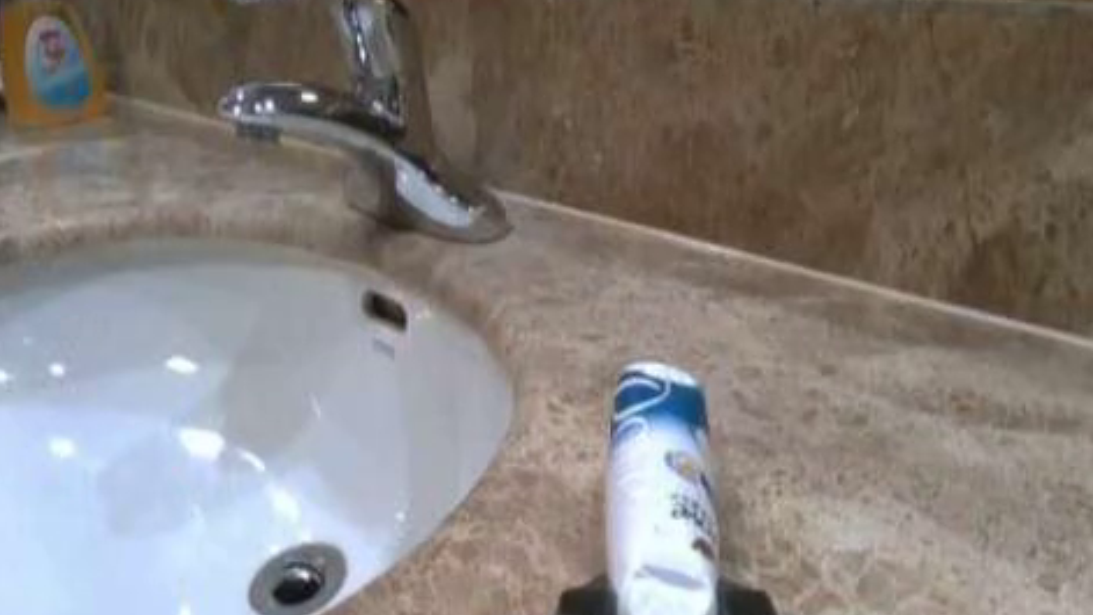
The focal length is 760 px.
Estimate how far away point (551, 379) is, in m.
0.361
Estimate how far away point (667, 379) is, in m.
0.272
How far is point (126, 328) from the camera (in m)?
0.552
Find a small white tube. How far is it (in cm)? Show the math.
Pixel: (657, 516)
Endpoints: (607, 533), (718, 529)
Apparent span = sqrt((718 - 607)^2 + (533 - 529)^2) = 111 px
Actual span ≈ 3.3 cm
Distance from the camera = focal length * actual span / apparent span = 760 * 3.3 / 111 = 22.6 cm
